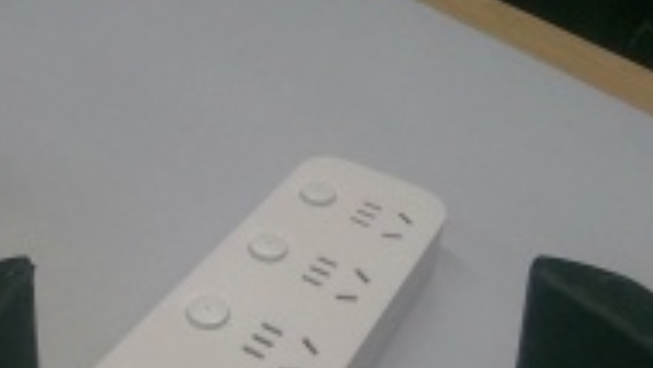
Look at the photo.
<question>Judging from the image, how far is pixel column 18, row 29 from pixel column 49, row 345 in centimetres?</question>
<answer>28.5 centimeters</answer>
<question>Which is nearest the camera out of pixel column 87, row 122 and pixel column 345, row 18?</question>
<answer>pixel column 87, row 122</answer>
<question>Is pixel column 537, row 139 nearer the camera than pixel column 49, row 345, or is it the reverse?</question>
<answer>pixel column 49, row 345</answer>
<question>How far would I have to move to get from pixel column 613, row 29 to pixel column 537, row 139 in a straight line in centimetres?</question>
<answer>188.8 centimeters</answer>
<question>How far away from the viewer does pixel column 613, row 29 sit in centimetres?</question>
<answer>219.5 centimeters</answer>
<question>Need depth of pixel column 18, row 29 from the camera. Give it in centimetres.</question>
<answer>48.2 centimeters</answer>
